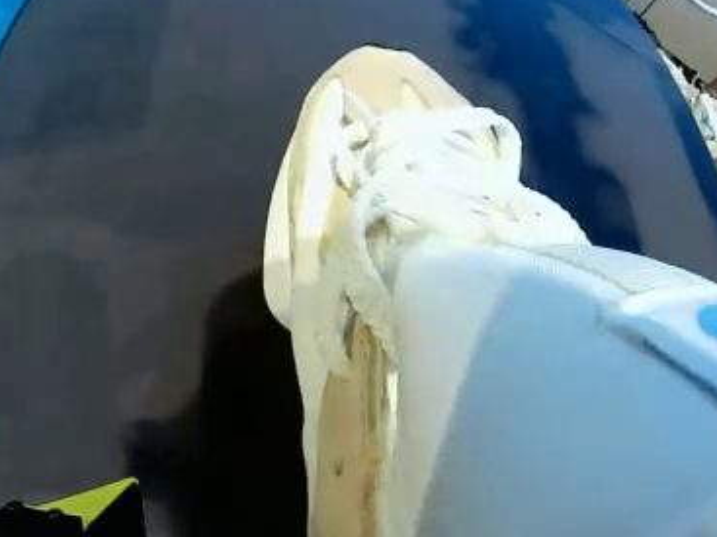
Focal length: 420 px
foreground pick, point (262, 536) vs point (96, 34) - point (262, 536)
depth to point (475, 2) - 27.6 centimeters
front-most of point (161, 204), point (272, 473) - point (272, 473)
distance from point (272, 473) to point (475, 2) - 35.3 centimeters
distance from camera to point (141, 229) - 17.5 centimeters
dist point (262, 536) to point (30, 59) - 33.4 centimeters
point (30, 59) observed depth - 19.6 centimeters
